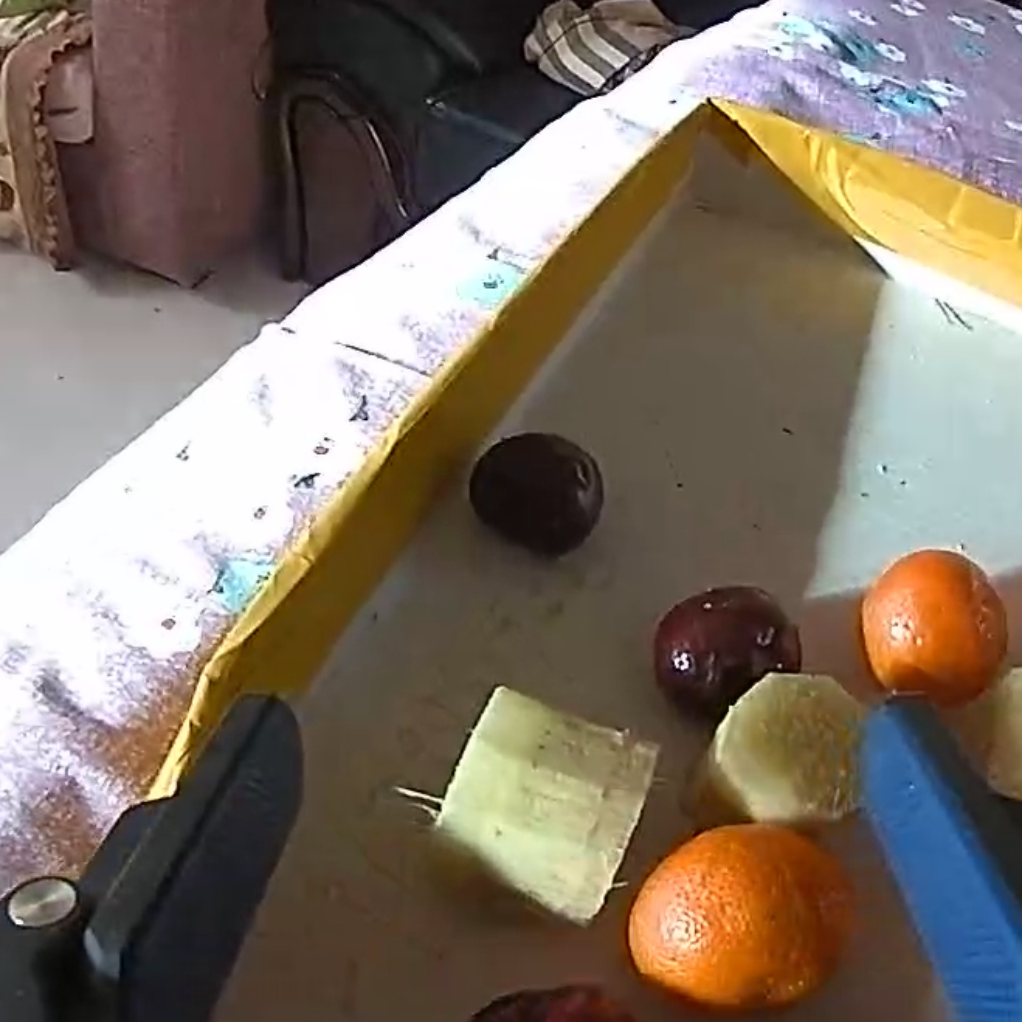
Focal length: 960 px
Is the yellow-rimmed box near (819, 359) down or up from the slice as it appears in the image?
up
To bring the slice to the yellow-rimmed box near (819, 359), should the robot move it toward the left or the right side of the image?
right
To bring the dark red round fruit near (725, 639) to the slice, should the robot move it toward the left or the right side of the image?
left
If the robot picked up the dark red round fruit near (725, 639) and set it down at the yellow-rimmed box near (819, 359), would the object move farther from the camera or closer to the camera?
farther
